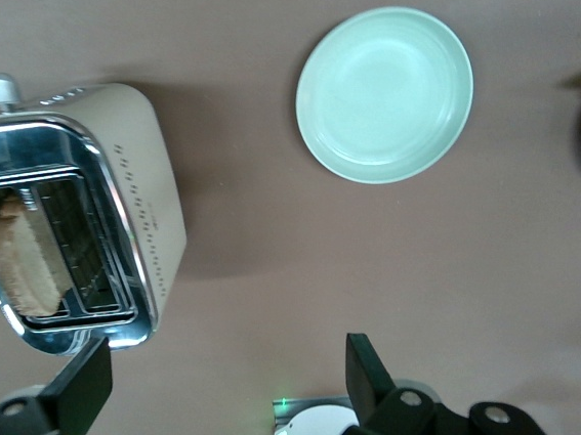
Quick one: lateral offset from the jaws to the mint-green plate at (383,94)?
0.160m to the right.
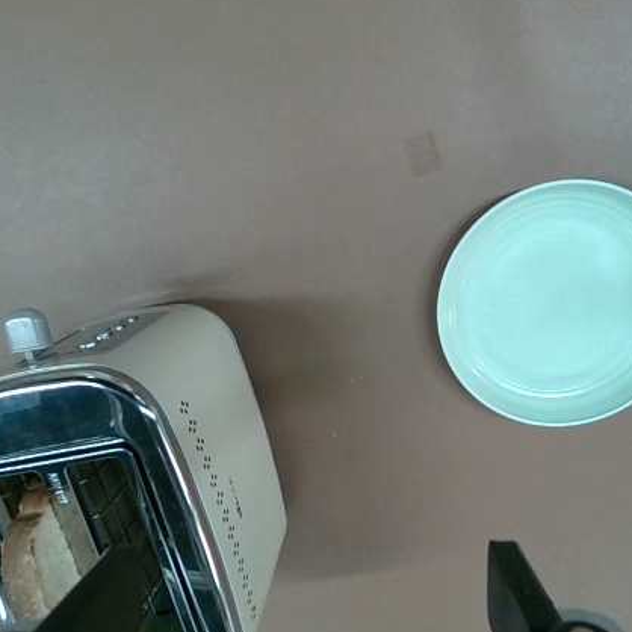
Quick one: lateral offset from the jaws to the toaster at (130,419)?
0.116m to the left.
